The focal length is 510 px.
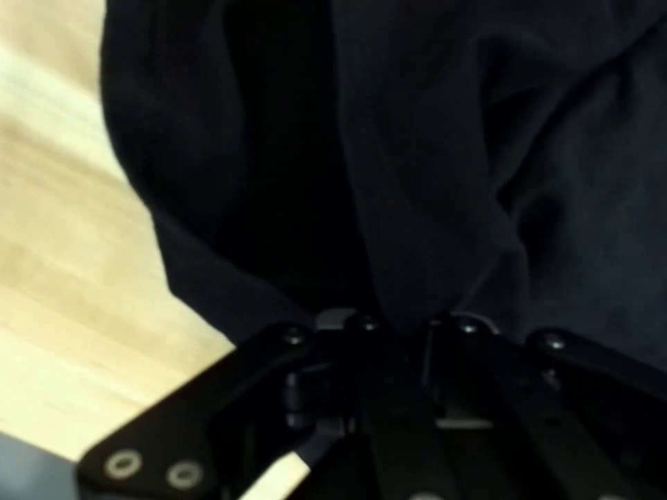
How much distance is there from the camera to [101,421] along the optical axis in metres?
0.265

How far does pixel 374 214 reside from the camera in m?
0.163

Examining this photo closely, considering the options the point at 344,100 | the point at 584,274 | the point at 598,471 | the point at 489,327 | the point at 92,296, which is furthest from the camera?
the point at 92,296

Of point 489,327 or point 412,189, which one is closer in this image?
point 489,327

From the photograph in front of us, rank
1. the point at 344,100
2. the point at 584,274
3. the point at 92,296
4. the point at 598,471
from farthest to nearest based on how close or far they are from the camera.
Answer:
1. the point at 92,296
2. the point at 584,274
3. the point at 344,100
4. the point at 598,471

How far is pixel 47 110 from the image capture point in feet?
0.604

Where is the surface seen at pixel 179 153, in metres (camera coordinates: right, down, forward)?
(-0.052, -0.033, 0.170)

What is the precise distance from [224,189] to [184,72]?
40 mm

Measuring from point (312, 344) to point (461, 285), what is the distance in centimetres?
5.7

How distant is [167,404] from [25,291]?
0.555 ft

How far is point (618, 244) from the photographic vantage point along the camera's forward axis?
197 mm

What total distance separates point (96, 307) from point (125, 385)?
4.8 centimetres

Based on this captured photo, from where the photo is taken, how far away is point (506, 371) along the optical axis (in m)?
0.105

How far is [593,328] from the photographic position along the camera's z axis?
0.208 meters

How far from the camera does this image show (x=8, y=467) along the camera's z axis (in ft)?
5.500

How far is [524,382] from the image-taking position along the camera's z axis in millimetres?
101

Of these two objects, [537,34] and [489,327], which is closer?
[489,327]

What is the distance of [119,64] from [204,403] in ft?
0.390

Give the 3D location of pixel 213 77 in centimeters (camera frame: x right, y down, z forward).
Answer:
(-3.9, -5.6, 16.4)

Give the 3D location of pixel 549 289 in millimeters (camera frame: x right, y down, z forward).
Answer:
(81, 15, 198)

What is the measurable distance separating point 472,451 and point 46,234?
0.192 meters

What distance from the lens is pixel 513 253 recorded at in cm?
17.7

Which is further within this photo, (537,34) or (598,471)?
(537,34)
